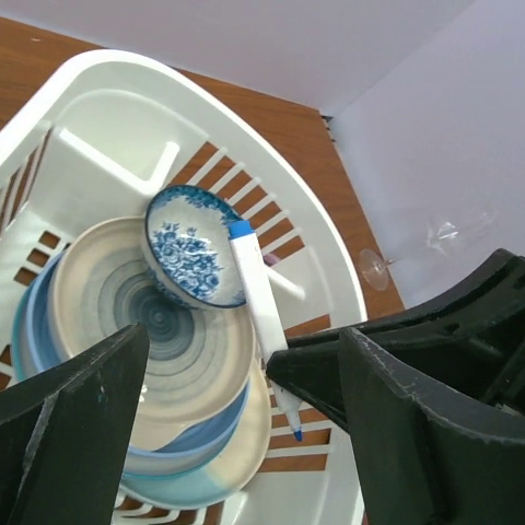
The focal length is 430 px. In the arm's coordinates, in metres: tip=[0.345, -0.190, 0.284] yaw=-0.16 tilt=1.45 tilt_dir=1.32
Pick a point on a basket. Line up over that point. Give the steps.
Basket: pixel (105, 77)
Spot straight below the gripper: (34, 445)
Offset right in the picture ≈ -0.053 m (measured in the arm's xy plane; from this camera angle, the point appears right of the landing spot)
Offset up in the picture ≈ 0.240 m
Picture right, in the arm's axes = (cos(yaw), sin(yaw)) = (cos(-0.16), sin(-0.16)) = (0.987, -0.159)
Picture up, in the arm's axes = (-sin(yaw), cos(yaw)) = (0.159, 0.987)
Move = offset right × picture right + offset up × picture up = -0.053 × (0.987, -0.159) + 0.240 × (0.159, 0.987) = (-0.014, 0.245) m
Goal = tip + move = (0.345, -0.190) + (-0.014, 0.245) = (0.331, 0.055) m
Length of the move = √((-0.014)² + 0.245²) = 0.245 m
Lined up before moving (within 0.02 m)? 0.245 ≥ 0.02, so no
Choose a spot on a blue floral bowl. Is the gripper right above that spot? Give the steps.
Blue floral bowl: pixel (193, 245)
Spot straight below the gripper: (34, 445)
Offset right in the picture ≈ 0.077 m
Offset up in the picture ≈ 0.180 m
Picture right, in the arm's axes = (cos(yaw), sin(yaw)) = (cos(-0.16), sin(-0.16)) = (0.987, -0.159)
Picture up, in the arm's axes = (-sin(yaw), cos(yaw)) = (0.159, 0.987)
Move = offset right × picture right + offset up × picture up = 0.077 × (0.987, -0.159) + 0.180 × (0.159, 0.987) = (0.105, 0.165) m
Goal = tip + move = (0.345, -0.190) + (0.105, 0.165) = (0.450, -0.025) m
Length of the move = √(0.105² + 0.165²) = 0.196 m
Lined up (within 0.02 m)? 0.196 ≥ 0.02, so no
